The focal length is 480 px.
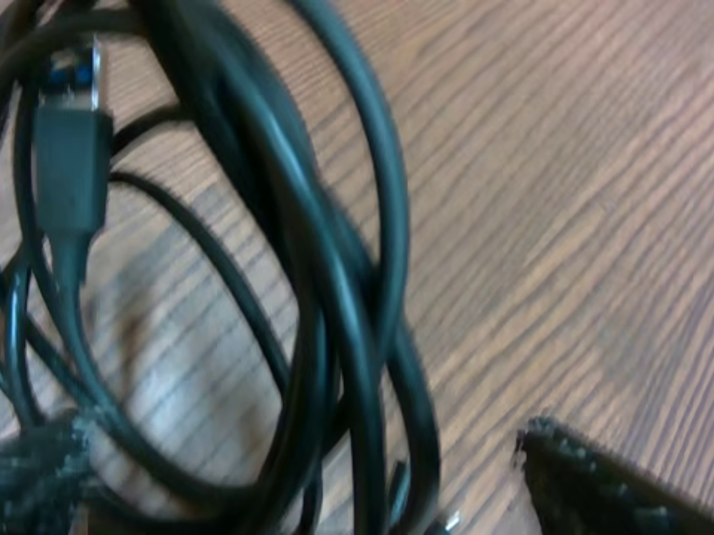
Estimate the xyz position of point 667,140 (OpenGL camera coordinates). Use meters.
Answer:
(0.177, 0.073, -0.291)

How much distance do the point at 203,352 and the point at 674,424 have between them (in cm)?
19.9

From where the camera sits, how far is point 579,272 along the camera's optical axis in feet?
0.774

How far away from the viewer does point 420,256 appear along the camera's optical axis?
0.217 m

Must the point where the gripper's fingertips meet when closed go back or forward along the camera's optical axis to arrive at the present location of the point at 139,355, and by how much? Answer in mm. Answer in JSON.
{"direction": "forward", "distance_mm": 74}

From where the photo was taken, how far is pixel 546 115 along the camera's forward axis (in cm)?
27.4

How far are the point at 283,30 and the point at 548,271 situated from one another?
0.592ft

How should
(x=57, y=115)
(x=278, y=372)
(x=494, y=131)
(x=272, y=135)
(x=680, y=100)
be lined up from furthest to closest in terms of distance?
(x=680, y=100), (x=494, y=131), (x=278, y=372), (x=57, y=115), (x=272, y=135)

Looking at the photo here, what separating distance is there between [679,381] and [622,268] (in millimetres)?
55

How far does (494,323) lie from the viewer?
21.3cm

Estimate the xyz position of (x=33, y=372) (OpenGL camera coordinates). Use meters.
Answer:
(-0.112, -0.037, -0.158)

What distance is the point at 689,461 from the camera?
21.0cm

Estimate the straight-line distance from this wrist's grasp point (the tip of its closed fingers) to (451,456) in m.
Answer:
0.107

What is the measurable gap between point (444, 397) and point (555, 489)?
0.359ft

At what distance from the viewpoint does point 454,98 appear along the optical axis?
26.2 cm

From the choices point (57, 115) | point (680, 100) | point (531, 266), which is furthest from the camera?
point (680, 100)

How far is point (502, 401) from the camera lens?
199mm

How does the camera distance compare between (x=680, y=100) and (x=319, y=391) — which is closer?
(x=319, y=391)

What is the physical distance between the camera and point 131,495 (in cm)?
15.2

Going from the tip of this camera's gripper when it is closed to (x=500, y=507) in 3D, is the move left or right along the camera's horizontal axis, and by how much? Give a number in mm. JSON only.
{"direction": "right", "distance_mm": 62}

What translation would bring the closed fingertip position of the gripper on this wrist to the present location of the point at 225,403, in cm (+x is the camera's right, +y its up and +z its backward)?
(-3.8, -1.5, -7.6)

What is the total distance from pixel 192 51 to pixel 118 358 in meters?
0.133

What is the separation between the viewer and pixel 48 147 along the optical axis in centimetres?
9.4

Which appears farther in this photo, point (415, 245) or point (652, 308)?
point (652, 308)

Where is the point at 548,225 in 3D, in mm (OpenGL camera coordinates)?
(92, 21, -243)

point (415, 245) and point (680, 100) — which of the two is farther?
point (680, 100)

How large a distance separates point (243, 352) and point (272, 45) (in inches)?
6.34
